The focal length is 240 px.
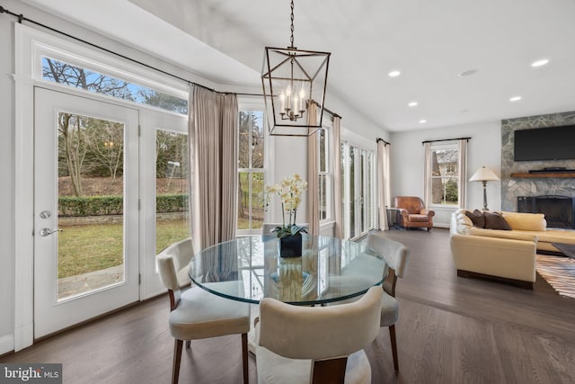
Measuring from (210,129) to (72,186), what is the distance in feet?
5.03

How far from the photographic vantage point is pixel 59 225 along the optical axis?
2.22 metres

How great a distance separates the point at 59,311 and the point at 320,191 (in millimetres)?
3709

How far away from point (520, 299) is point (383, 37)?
3.46 metres

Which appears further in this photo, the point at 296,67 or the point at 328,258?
the point at 296,67

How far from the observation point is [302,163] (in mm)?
3875

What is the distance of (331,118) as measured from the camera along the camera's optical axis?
452cm

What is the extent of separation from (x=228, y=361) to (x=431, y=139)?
8.16 m

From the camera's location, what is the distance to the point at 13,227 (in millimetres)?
1929

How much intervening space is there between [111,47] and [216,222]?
215 centimetres

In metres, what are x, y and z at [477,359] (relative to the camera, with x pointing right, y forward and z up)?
(1.44, 1.85, -1.27)

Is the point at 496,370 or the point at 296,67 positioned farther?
the point at 296,67

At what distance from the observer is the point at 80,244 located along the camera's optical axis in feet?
7.72

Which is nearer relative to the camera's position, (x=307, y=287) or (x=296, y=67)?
(x=307, y=287)

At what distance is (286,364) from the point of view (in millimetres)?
1181

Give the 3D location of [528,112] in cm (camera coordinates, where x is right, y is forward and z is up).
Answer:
(594, 602, 195)

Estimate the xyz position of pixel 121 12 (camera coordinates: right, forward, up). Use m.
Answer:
(-1.38, 2.03, 1.49)

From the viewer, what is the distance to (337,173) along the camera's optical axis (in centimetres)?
458

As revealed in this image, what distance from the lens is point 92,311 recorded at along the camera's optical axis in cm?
239

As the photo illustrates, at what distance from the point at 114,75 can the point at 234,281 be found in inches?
97.8

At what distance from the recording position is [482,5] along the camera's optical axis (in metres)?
2.37

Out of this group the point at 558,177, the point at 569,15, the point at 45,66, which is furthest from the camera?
the point at 558,177

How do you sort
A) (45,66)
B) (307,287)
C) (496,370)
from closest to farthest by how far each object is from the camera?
(307,287) → (496,370) → (45,66)
